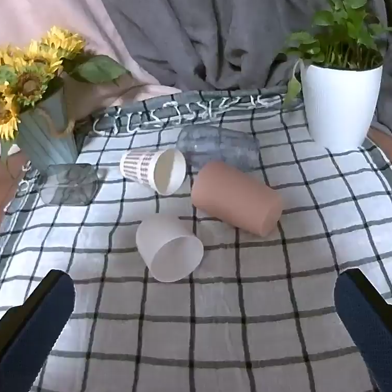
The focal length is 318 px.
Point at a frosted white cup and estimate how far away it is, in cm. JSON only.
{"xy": [170, 248], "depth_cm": 34.0}
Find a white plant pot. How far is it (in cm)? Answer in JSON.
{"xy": [341, 105], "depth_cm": 44.6}
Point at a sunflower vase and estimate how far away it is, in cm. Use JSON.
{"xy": [45, 130], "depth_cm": 52.1}
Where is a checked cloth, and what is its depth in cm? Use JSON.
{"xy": [225, 316], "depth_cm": 32.1}
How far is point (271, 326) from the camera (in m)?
0.303
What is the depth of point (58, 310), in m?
0.090
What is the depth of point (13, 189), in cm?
59.1
